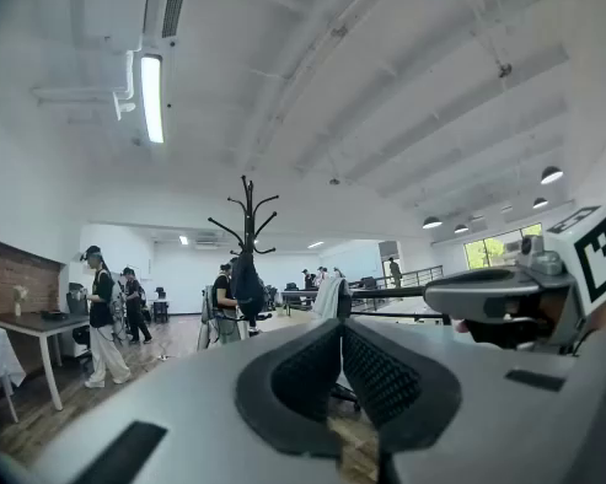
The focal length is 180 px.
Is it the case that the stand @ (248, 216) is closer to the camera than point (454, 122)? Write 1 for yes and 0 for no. 1
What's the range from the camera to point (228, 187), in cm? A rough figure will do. 344 centimeters.
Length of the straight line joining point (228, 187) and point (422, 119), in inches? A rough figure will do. 153 inches.
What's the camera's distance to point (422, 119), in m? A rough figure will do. 2.49 meters.
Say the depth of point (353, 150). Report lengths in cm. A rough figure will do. 338 centimeters.
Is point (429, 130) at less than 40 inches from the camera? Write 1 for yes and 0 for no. 0
